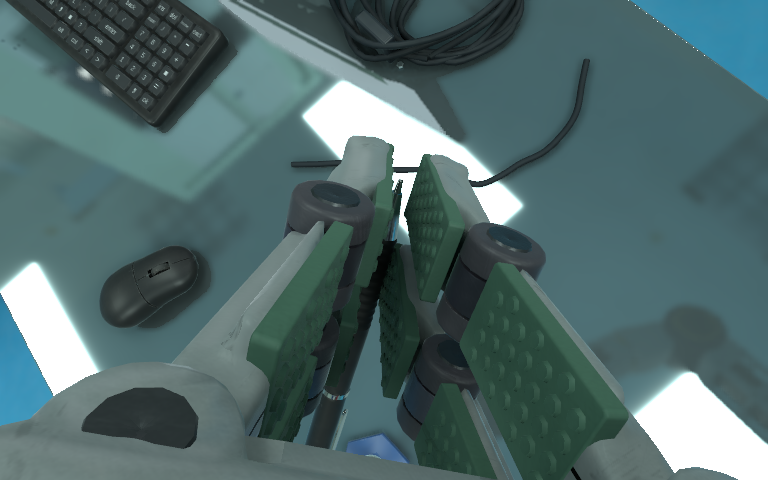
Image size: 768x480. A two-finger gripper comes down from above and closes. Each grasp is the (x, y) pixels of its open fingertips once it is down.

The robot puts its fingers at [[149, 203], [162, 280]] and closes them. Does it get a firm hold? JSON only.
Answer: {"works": false, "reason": "finger_hits_object"}

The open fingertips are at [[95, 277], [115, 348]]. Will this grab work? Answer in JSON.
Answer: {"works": false, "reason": "slips"}

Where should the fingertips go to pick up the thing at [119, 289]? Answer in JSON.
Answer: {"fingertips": [[149, 248], [161, 330]]}

